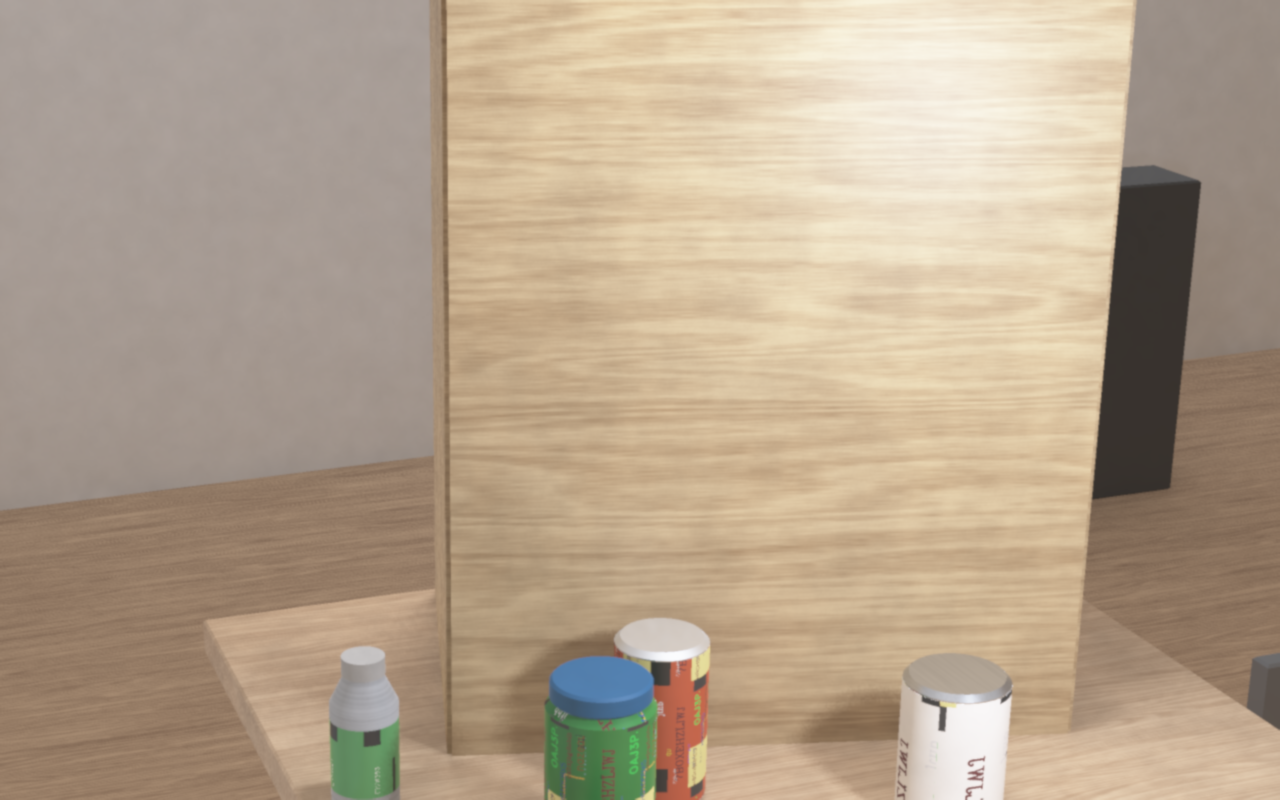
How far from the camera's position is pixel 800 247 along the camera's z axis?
1.489m

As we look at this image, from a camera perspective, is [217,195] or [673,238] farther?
[217,195]

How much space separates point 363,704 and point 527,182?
0.369 metres

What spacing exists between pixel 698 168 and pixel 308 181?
2.666 meters

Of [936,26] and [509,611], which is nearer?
[936,26]

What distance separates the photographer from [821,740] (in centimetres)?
160.9

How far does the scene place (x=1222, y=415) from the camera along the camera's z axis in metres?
4.652

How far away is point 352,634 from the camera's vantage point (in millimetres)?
1776

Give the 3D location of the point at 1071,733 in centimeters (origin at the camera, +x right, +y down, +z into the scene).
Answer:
(32.5, 25.1, 163.2)

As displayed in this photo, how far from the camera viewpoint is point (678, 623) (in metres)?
1.511

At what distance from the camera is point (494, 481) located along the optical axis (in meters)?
1.515

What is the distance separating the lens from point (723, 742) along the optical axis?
5.249 ft

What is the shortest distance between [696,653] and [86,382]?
2.719m

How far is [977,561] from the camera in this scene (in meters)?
1.579

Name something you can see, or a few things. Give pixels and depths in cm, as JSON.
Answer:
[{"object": "jar", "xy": [600, 731], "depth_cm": 138.1}]

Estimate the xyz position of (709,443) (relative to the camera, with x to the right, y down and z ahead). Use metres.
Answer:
(0.049, 0.031, 1.525)

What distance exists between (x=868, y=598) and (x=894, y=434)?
0.415ft

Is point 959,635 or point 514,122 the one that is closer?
point 514,122
